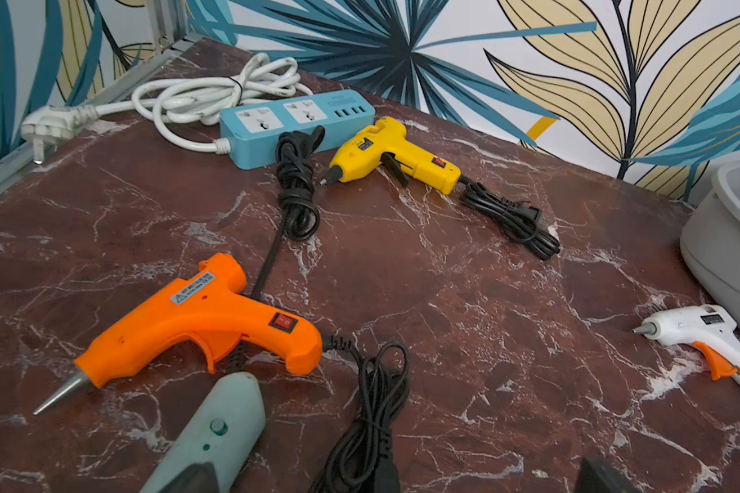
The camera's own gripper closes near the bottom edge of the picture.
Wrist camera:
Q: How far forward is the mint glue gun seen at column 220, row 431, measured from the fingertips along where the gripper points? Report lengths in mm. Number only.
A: 77
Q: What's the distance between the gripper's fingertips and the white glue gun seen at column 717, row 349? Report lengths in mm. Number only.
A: 396
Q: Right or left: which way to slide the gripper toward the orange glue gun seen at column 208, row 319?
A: left
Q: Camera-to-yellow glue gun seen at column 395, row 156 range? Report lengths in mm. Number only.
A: 401
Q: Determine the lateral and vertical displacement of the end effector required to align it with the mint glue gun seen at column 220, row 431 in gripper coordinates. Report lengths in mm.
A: left: 92 / down: 75
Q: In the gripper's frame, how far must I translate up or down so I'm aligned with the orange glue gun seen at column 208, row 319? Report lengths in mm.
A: down: 47
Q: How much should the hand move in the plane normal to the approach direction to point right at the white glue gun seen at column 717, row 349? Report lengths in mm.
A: right: 300 / down: 139
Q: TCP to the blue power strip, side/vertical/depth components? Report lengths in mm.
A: left: 96 / up: 32 / forward: 321
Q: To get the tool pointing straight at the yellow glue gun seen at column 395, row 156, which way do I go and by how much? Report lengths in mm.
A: left: 0 / up: 1
